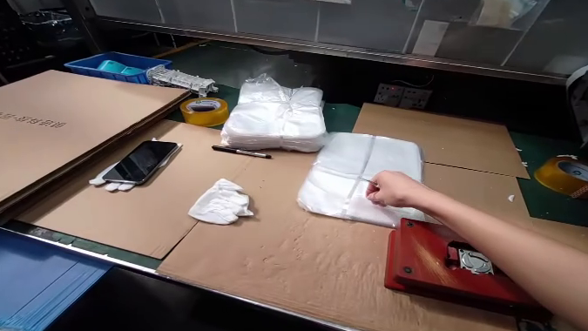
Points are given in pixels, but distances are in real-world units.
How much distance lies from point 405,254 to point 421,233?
5.2 cm

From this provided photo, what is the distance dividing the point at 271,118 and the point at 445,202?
1.414ft

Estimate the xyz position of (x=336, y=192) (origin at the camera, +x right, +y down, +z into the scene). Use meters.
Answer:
(0.077, 0.065, 0.501)

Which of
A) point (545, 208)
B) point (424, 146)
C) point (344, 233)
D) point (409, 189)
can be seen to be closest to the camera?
point (409, 189)

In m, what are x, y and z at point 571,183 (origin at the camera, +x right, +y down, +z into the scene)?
(0.559, 0.047, 0.534)

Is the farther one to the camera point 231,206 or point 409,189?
point 231,206

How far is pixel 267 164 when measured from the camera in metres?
0.582

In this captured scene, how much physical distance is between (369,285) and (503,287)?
16.3 cm

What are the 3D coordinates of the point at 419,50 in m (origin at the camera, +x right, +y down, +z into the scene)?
(0.289, -0.352, 0.653)

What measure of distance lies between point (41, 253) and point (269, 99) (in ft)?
1.906

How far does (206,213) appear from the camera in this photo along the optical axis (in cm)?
45.8

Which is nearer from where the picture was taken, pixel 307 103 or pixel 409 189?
pixel 409 189

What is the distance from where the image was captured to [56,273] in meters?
0.421

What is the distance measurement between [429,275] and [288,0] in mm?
766

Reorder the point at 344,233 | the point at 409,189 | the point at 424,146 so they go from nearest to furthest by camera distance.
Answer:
the point at 409,189 < the point at 344,233 < the point at 424,146

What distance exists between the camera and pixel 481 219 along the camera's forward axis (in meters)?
0.288

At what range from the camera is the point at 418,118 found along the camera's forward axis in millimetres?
764

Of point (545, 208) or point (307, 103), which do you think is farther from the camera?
point (307, 103)

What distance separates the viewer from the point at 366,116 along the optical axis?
2.478ft

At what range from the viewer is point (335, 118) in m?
0.757

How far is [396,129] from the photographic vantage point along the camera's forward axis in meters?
0.711

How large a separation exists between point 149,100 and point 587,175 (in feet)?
3.494

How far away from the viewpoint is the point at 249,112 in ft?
2.119
